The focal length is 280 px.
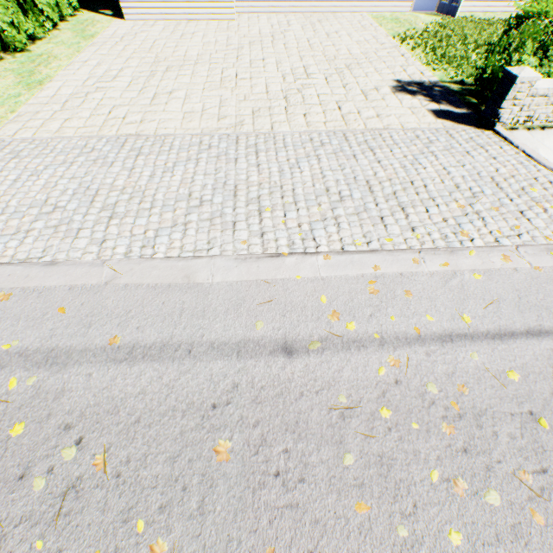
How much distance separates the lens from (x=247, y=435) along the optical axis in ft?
7.86

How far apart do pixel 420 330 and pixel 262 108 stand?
573 centimetres

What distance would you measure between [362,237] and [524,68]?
4.67 m

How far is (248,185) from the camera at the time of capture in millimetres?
4398

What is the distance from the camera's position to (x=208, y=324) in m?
3.01

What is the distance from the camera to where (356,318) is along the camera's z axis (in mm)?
3068

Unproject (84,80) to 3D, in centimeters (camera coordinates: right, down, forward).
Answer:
(-489, -498, 704)

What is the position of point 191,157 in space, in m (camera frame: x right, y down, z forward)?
(-1.52, -2.11, 4.92)

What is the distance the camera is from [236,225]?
386cm

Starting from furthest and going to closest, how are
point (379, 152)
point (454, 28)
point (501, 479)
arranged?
point (454, 28) → point (379, 152) → point (501, 479)

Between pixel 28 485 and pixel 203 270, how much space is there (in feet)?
7.79

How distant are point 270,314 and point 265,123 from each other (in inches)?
177

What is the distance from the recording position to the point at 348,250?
3.66 meters

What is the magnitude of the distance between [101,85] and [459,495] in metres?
9.88

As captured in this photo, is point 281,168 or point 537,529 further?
point 281,168

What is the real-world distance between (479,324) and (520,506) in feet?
5.19

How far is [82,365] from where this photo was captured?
272 centimetres

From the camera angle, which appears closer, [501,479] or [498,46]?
[501,479]

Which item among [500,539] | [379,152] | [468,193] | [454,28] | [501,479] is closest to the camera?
[500,539]

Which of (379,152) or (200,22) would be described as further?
(200,22)

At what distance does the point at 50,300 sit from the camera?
3.16 meters

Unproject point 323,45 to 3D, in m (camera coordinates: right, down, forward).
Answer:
(1.53, -7.52, 8.99)

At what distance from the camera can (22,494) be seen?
7.00 ft
